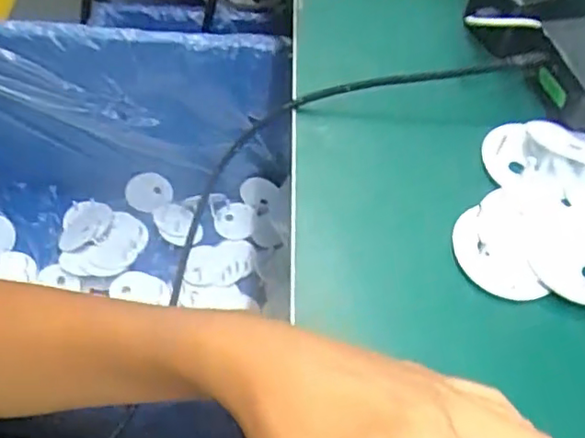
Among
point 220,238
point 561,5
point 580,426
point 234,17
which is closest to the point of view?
point 580,426

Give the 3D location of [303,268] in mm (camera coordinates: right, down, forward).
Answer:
(6, 26, 323)

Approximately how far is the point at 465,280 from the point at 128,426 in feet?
1.441

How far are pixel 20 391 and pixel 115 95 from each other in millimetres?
435

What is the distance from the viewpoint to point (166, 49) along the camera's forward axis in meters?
0.640

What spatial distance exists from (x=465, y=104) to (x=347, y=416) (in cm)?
23.7

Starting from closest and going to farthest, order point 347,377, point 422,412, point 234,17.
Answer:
point 422,412
point 347,377
point 234,17

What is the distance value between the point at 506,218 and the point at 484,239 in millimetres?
22

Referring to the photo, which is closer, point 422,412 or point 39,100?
point 422,412

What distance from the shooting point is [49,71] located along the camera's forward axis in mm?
650

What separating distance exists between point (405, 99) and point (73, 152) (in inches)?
19.85

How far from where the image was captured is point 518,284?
0.329 meters

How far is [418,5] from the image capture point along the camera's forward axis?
48.9cm

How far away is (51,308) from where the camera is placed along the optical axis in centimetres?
30.7

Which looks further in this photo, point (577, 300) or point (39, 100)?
point (39, 100)

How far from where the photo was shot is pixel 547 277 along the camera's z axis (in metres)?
0.330

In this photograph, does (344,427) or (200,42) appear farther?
(200,42)

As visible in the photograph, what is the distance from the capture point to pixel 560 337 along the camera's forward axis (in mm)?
321

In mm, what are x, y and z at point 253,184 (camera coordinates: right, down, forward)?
(-52, -46, 815)

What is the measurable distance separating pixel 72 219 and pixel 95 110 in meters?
0.211

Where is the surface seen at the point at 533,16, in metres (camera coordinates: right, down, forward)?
(0.157, -0.132, 0.395)

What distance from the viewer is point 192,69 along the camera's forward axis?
25.88 inches

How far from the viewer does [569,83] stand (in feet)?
1.250
